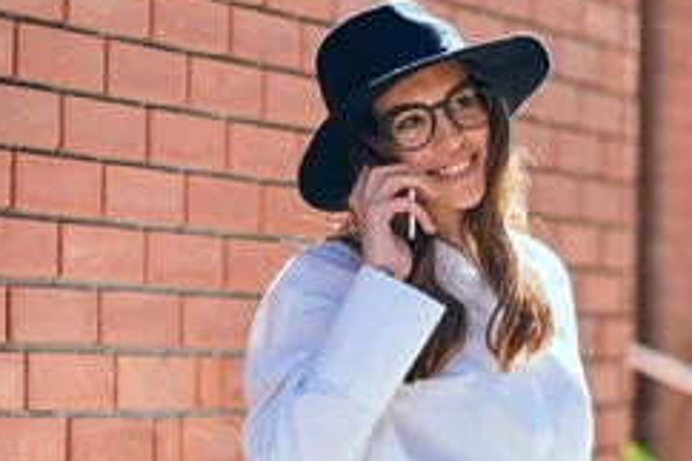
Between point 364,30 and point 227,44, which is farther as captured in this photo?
point 227,44

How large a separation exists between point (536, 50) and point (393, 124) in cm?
21

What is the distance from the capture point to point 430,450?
2.91m

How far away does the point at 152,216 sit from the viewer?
357 cm

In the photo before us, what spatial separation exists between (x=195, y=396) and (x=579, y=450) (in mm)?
824

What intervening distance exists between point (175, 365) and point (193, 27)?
1.72ft

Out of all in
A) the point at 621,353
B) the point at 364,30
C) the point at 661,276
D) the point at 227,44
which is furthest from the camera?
the point at 661,276

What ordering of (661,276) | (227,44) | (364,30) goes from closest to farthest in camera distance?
(364,30) → (227,44) → (661,276)

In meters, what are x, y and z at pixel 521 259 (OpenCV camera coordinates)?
(0.23, 0.04, 3.06)

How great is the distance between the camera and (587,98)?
187 inches

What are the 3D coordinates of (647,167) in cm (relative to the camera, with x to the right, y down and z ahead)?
(109, -23, 853)

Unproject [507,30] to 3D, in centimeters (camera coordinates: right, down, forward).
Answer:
(31, -38, 448)

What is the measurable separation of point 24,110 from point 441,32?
2.19 feet

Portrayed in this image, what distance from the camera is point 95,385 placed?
344 cm

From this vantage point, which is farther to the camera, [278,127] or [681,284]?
[681,284]

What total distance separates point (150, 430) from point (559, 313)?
2.41 feet

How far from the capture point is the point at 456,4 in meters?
4.34

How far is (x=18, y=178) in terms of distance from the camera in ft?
10.8

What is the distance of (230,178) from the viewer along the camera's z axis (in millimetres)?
3750

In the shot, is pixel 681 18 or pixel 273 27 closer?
pixel 273 27

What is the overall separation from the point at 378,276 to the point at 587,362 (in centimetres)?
193

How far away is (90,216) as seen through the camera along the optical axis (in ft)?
11.2

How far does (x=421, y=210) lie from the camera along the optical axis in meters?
2.90
